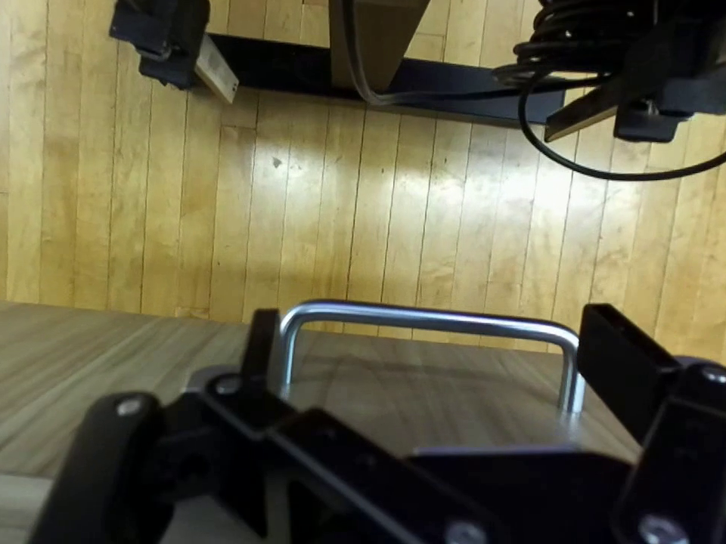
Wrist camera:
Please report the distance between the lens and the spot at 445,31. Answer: Estimated at 87.2 cm.
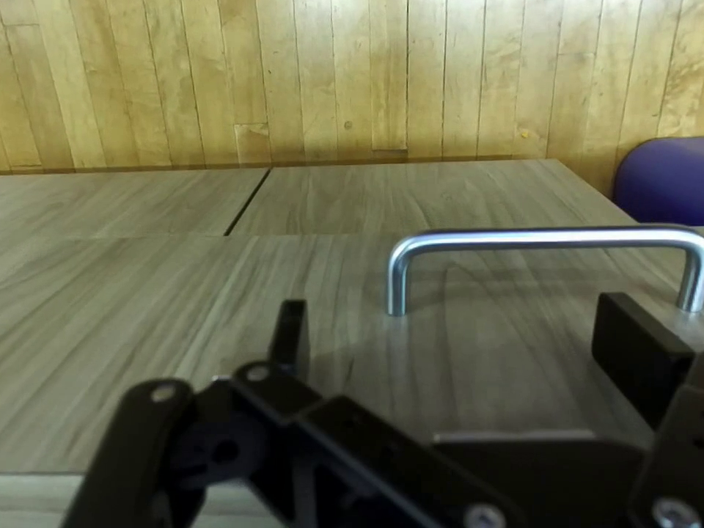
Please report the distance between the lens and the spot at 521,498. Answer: Estimated at 8.0 cm.
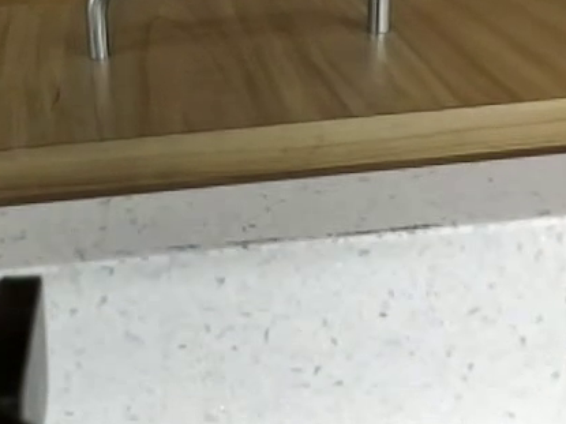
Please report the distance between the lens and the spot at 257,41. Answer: Estimated at 36.3 cm.
